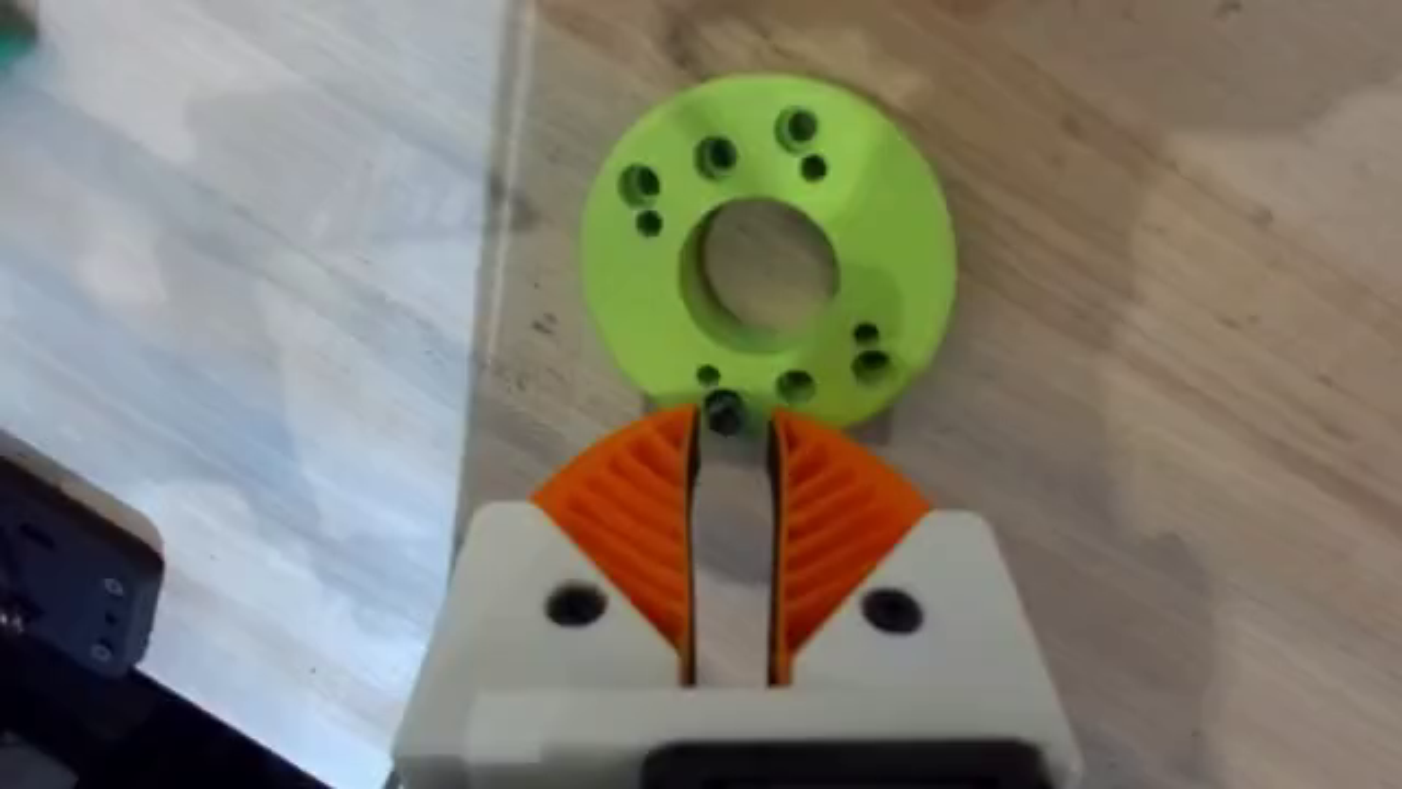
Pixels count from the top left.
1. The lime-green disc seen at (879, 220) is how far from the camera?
18.6 centimeters
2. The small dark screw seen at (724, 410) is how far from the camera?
20.0 centimeters
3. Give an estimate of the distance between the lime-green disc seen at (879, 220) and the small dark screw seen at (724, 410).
5.9 centimeters
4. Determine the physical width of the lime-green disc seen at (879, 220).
9.0 centimeters
